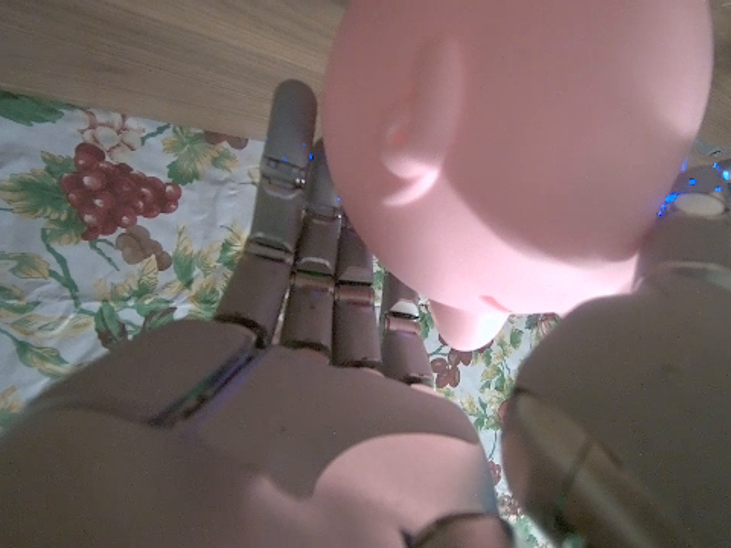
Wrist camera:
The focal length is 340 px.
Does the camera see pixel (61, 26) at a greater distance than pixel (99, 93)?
No
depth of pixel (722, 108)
29.9 cm
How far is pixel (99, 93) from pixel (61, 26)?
8.9 cm
